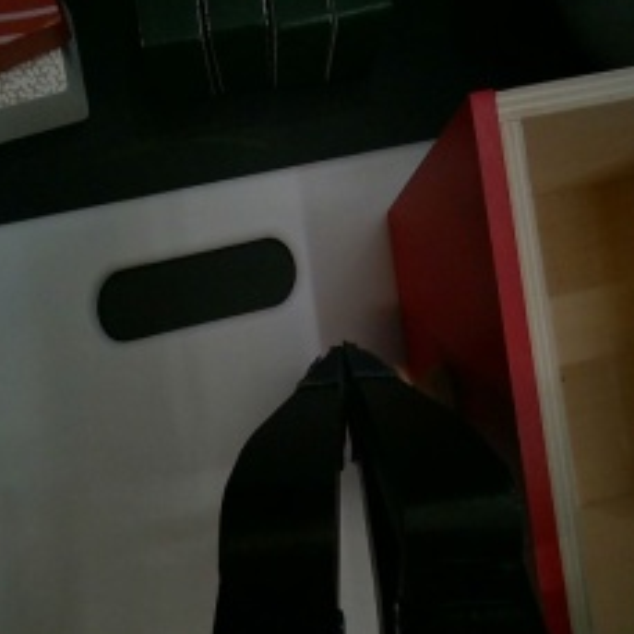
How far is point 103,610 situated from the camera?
185mm

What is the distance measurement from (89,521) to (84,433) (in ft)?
0.094

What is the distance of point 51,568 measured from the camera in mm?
184

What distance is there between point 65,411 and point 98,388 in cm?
1.6

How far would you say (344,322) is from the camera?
202mm

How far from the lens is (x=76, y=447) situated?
18.9 centimetres

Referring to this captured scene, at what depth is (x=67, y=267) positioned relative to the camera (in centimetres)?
19.3

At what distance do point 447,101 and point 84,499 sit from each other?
21.9 centimetres

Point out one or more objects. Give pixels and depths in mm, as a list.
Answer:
- white board (134,488): 189 mm

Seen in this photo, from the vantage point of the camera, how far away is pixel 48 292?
0.191m

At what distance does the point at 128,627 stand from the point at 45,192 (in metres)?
0.149

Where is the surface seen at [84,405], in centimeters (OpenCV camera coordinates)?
(-10.2, 2.9, 19.0)

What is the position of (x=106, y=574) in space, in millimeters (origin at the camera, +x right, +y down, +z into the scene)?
(-91, 83, 186)

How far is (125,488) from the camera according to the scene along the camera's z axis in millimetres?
189

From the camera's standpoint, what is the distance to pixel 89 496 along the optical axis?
18.8 cm
